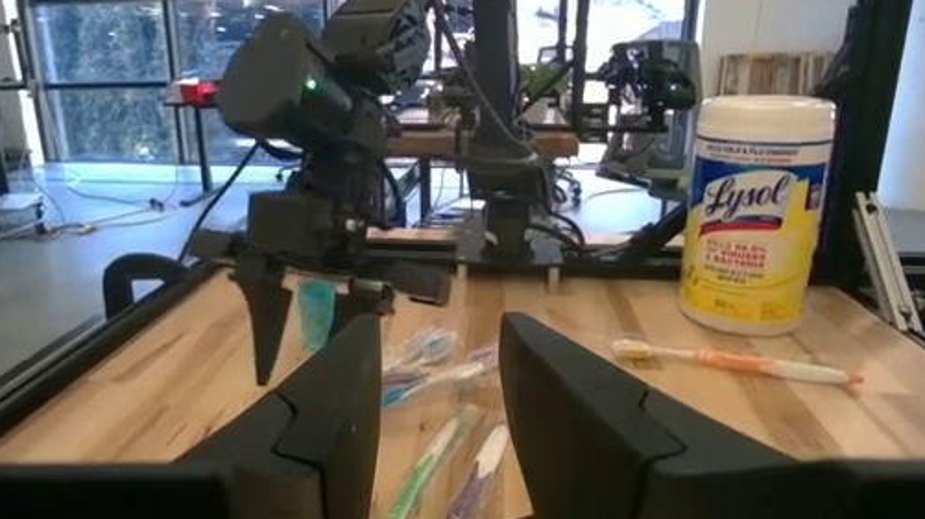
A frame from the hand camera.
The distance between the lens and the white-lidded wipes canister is 50.4 cm.
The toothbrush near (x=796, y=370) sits 47.6 cm from the camera.
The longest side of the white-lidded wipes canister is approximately 21.4 cm.
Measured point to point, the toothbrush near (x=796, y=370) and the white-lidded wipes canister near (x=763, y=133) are 19.7 cm apart.
